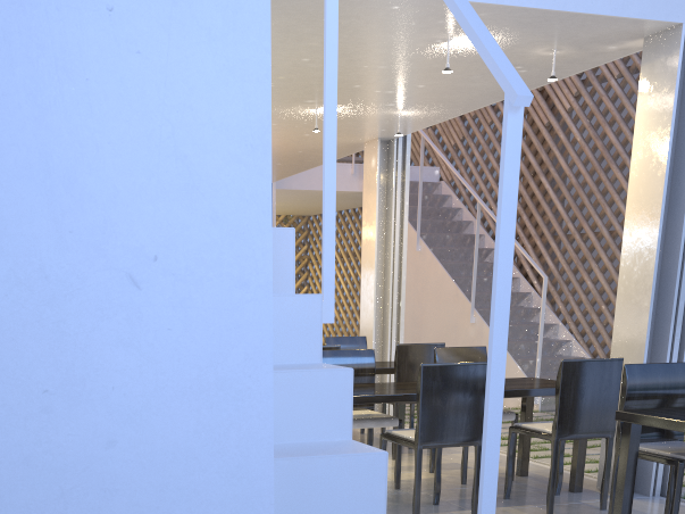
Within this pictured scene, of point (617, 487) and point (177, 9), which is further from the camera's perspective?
point (617, 487)

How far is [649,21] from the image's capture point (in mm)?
2805

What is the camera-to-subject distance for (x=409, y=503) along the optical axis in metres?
2.69

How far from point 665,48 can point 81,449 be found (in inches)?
108

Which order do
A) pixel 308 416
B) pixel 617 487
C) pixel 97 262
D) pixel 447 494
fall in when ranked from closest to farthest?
pixel 97 262, pixel 308 416, pixel 617 487, pixel 447 494

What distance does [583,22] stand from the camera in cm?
280

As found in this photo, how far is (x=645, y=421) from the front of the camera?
214cm

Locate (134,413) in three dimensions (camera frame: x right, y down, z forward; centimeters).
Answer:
(-8, 6, 38)

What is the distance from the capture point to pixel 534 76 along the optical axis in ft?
11.2

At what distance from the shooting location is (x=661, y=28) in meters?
2.88

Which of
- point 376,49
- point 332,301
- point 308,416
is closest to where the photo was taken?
point 308,416

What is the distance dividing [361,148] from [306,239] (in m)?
3.87

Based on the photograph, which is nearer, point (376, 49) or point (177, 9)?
point (177, 9)

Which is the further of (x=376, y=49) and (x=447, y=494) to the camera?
(x=376, y=49)

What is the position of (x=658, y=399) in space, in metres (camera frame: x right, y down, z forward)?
(0.78, 0.34, 2.40)

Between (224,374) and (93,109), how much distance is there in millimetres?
105

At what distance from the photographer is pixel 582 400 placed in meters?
2.59

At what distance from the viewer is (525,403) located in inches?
124

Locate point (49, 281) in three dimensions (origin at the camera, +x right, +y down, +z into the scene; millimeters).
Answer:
(-110, 8, 367)

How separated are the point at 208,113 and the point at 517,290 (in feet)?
19.0

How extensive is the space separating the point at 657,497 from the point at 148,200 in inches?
107

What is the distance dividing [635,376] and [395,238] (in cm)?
227

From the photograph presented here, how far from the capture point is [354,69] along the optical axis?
3.27 metres
